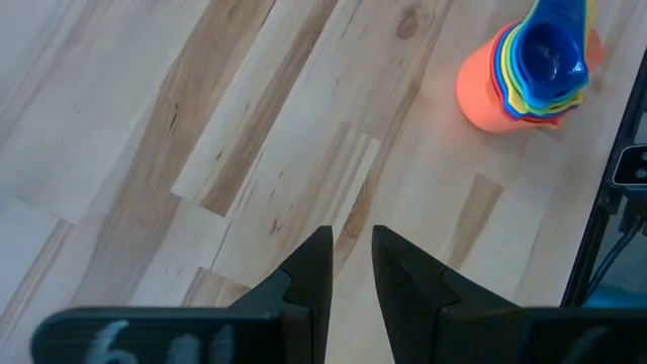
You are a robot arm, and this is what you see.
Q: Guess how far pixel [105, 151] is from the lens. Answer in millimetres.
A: 236 mm
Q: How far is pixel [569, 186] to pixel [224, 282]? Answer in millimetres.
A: 336 mm
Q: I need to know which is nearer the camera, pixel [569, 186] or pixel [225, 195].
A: Pixel [225, 195]
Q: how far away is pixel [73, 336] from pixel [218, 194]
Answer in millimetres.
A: 222 mm
